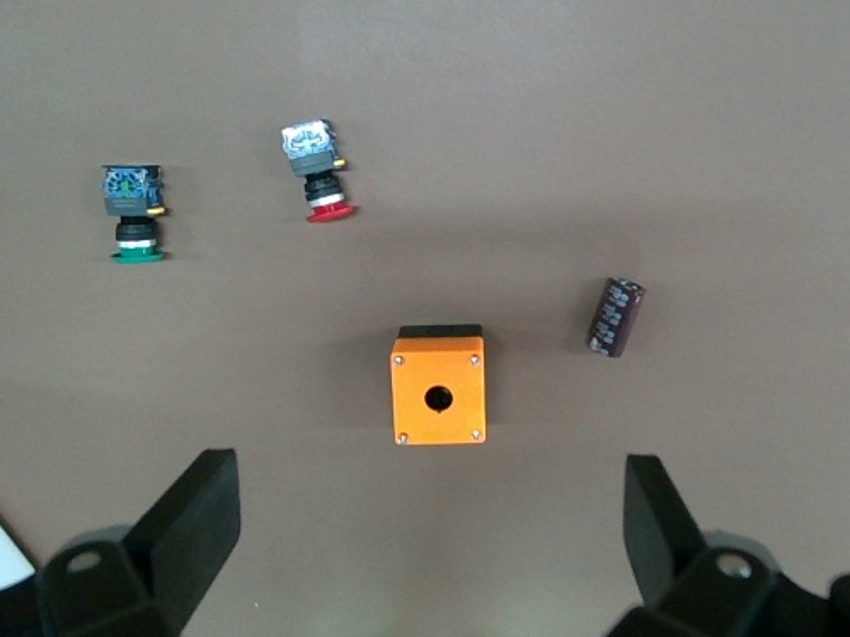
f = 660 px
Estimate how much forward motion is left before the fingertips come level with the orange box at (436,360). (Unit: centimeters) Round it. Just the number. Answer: 34
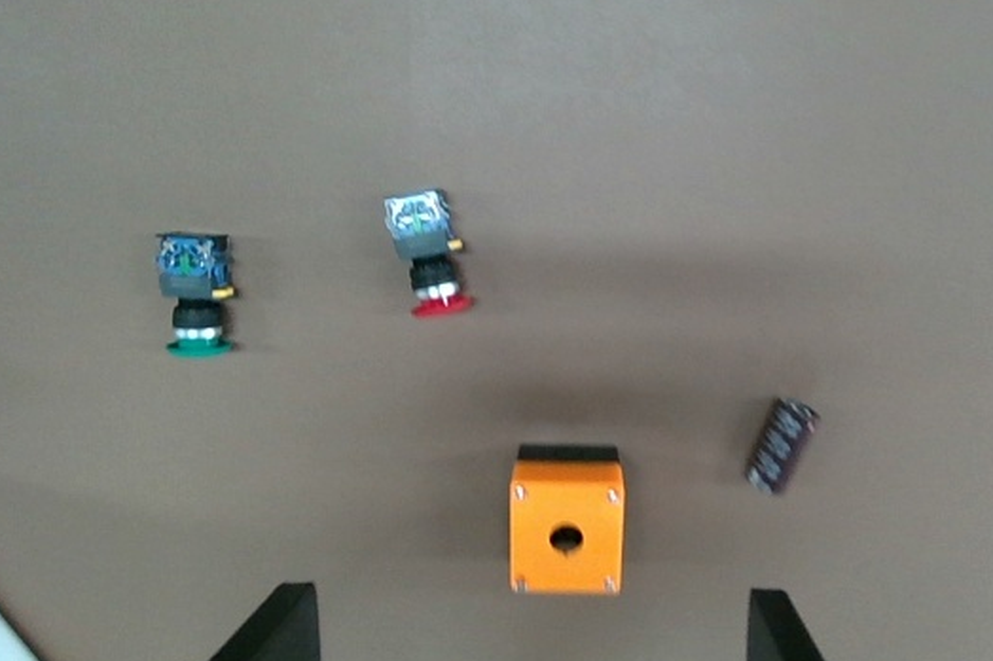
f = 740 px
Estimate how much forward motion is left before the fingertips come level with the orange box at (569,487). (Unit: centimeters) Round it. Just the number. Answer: 30
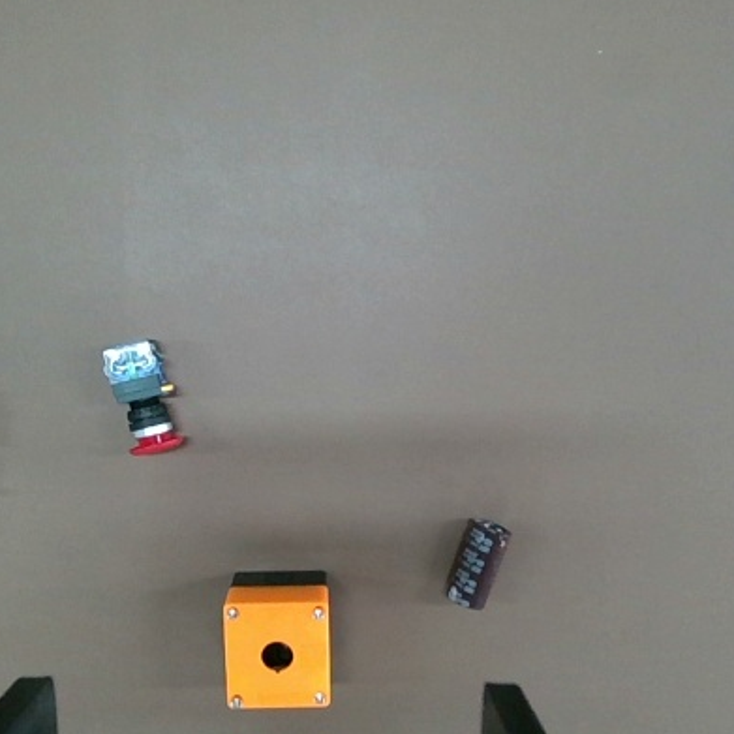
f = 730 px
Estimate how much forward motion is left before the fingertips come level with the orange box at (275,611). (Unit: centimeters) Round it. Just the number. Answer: 32
